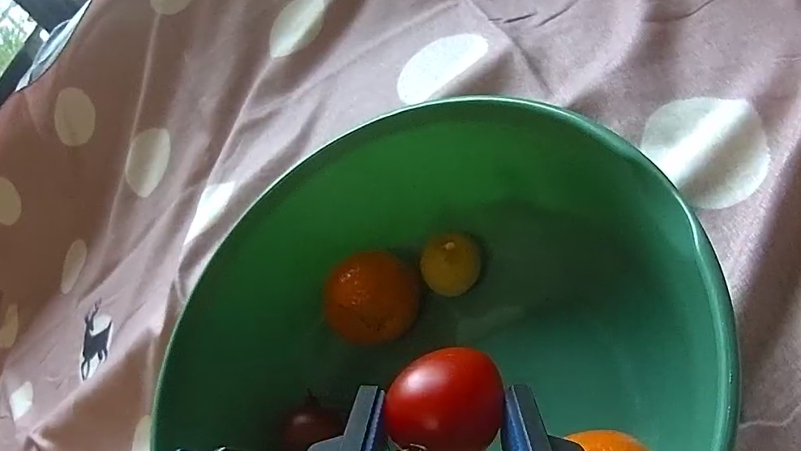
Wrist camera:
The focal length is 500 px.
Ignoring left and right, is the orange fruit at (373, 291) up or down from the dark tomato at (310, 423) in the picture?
up
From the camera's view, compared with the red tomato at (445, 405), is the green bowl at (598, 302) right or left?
right
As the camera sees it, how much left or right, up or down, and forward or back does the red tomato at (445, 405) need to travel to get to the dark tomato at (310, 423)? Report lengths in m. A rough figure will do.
left: 0.06 metres, then down: 0.04 metres, then forward: 0.10 metres
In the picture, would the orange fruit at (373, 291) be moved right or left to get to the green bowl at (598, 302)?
right
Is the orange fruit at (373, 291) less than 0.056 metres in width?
yep
